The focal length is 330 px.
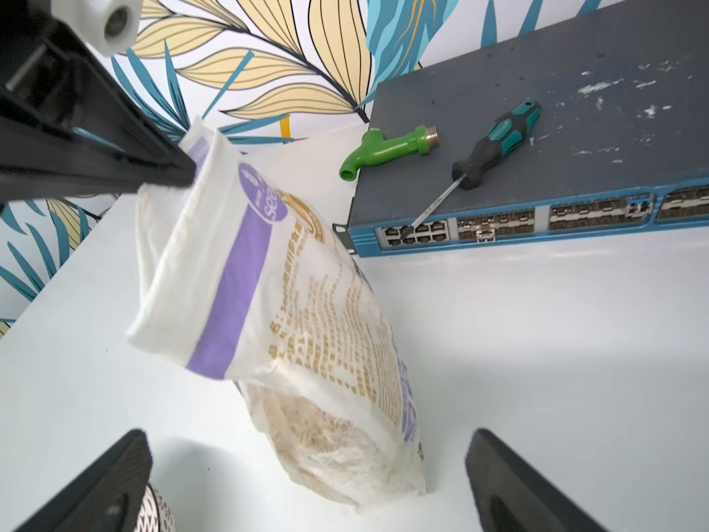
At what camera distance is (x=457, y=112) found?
390 millimetres

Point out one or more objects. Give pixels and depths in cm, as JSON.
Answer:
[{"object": "dark network switch", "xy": [606, 121], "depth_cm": 31.2}, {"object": "teal-handled screwdriver", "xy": [496, 141], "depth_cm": 30.1}, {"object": "green tap fitting", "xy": [388, 151], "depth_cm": 36.1}]

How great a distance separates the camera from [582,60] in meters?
0.38

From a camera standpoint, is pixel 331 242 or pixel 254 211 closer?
pixel 254 211

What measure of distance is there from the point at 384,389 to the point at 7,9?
212mm

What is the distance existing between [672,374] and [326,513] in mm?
230

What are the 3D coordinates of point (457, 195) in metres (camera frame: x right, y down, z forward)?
(0.089, -0.059, 0.310)

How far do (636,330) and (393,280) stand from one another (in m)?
0.17

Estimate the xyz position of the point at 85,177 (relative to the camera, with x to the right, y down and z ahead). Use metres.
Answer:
(-0.114, -0.035, 0.123)

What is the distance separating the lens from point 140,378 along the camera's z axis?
351mm

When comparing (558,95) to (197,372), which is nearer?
(197,372)

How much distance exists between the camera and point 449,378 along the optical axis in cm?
26.2

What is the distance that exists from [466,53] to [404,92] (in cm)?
10.5

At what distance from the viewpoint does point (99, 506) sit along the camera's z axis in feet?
0.21

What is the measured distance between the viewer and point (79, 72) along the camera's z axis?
12.8cm

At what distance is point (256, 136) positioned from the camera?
0.61 m

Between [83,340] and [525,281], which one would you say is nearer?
[525,281]

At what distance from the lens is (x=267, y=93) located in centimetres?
54.9
